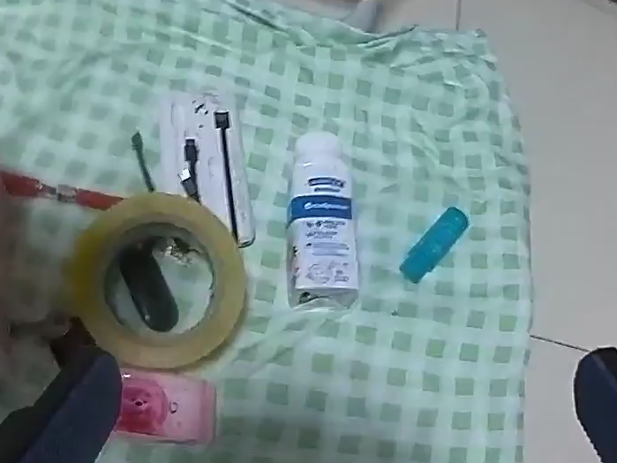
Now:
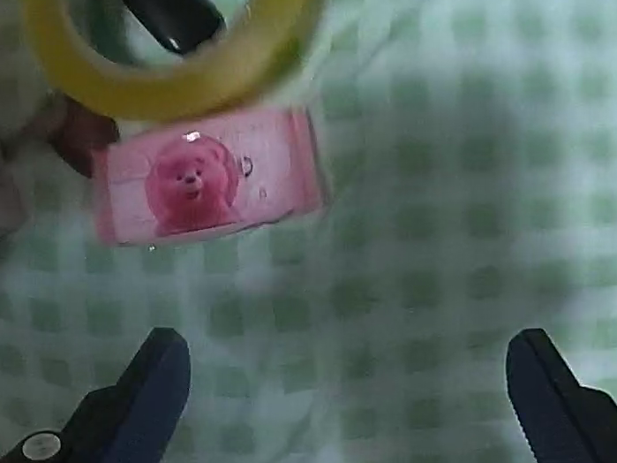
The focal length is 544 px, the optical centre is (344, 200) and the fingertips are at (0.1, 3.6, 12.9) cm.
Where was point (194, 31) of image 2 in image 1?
[161, 316]
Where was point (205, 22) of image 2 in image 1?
[169, 313]
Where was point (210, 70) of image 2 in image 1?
[167, 348]
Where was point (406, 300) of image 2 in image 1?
out of view
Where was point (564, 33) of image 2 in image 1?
[381, 377]
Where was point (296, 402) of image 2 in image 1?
out of view
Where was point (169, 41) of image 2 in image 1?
[144, 314]
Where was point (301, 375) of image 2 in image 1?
out of view
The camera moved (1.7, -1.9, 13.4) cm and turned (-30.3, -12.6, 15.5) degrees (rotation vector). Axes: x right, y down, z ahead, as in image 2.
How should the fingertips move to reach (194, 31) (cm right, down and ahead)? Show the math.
In image 1: (161, 316)
Lens distortion: large, but it mostly cancels out here
Without the rotation = (161, 316) rotated by (30.3, 12.6, -15.5) degrees = (284, 53)
Disparity in x = 284 - 194 = 90 px
Pixels from centre = 284 - 344 = -60 px
Depth = (focal length × move right - pixels from centre × move ahead) / disparity = (544 × 1.7 - (-60) × 13.4) / 90 = (924.8 - (-804)) / 90 = 1728.8 / 90 = 19.2 cm
Right of the camera ≈ -5.6 cm
Down from the camera ≈ -6.4 cm
From the fingertips = (right, down, depth) - fingertips = (-5.6, -6.4, 19.2) - (0.1, 3.6, 12.9) = (-5.7, -10.0, 6.3) cm
Would the fingertips close on that exact spot? no
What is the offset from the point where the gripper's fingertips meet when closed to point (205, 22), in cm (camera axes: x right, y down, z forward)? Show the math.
In image 1: (169, 313)
Lens distortion: large, but it mostly cancels out here
Without the rotation = (169, 313) rotated by (30.3, 12.6, -15.5) degrees = (290, 48)
Disparity in x = 290 - 205 = 85 px
Pixels from centre = 290 - 344 = -54 px
Depth = (focal length × move right - pixels from centre × move ahead) / disparity = (544 × 1.7 - (-54) × 13.4) / 85 = (924.8 - (-723.6)) / 85 = 1648.4 / 85 = 19.4 cm
Right of the camera ≈ -5.3 cm
Down from the camera ≈ -6.8 cm
From the fingertips = (right, down, depth) - fingertips = (-5.3, -6.8, 19.4) - (0.1, 3.6, 12.9) = (-5.4, -10.4, 6.5) cm
Would the fingertips close on that exact spot? no
